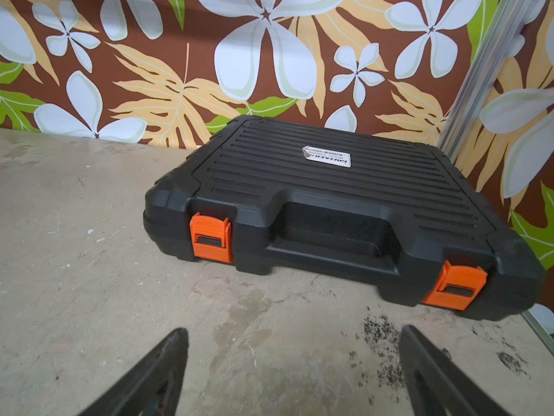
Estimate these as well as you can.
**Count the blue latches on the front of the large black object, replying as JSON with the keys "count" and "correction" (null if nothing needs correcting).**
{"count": 0, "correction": "The latches are orange, not blue; there are two of them."}

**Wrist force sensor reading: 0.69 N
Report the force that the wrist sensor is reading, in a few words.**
0.69 N

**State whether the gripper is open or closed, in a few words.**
Open, with its fingers apart.

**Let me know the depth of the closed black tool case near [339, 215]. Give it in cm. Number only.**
23.1

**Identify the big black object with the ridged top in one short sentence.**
It is a hard plastic carrying case.

